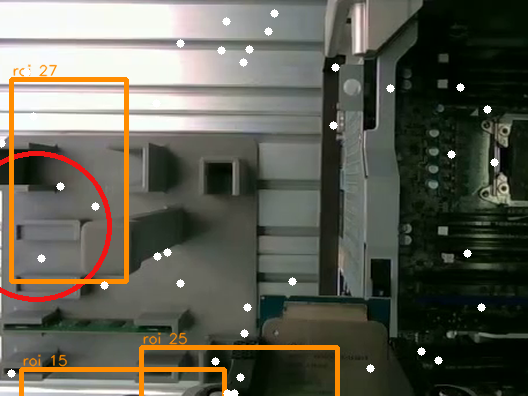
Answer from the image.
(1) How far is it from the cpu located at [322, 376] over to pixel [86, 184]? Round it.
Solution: 31 centimetres.
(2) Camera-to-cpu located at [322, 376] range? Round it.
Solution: 15 centimetres.
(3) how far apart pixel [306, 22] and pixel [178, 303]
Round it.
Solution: 26 centimetres.
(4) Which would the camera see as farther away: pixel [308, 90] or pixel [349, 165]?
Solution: Pixel [308, 90].
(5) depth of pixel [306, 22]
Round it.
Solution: 39 centimetres.
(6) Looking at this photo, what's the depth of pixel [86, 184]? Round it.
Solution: 40 centimetres.
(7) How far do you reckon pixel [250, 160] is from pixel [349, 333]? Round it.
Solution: 25 centimetres.
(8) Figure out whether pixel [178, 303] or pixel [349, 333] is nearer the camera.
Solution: Pixel [349, 333].
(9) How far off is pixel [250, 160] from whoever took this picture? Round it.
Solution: 39 centimetres.
